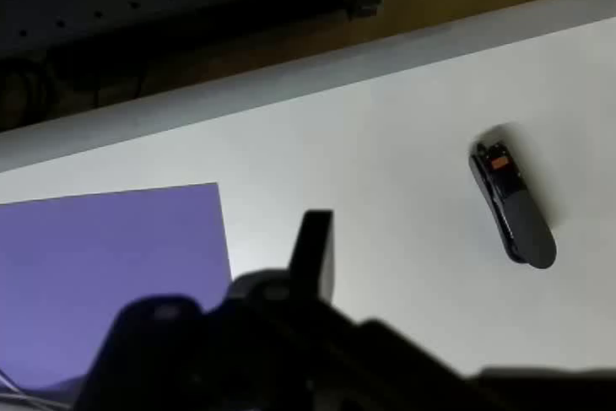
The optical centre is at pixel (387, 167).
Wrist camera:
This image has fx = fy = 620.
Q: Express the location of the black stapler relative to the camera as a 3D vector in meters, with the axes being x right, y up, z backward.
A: (0.125, -0.041, -0.587)
